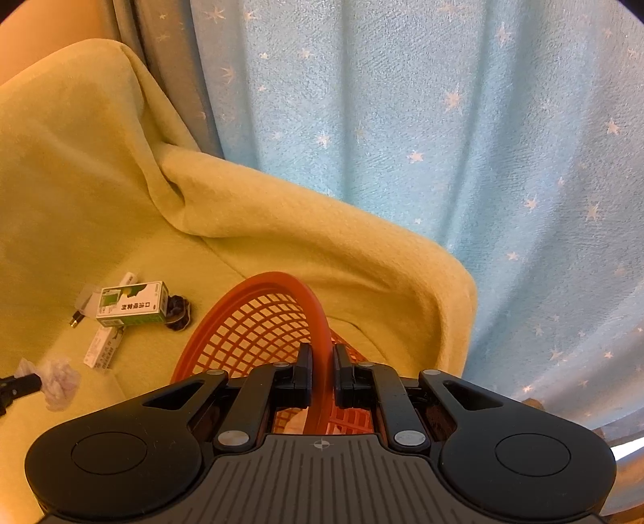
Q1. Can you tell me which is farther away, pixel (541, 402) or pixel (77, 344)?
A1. Pixel (541, 402)

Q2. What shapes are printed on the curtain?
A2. Stars

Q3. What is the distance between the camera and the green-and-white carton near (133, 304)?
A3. 14.5 in

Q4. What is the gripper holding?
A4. The rim of a plastic basket is between the gripper's jaws.

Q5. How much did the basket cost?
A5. The photo can't show what the basket cost, so I can't tell.

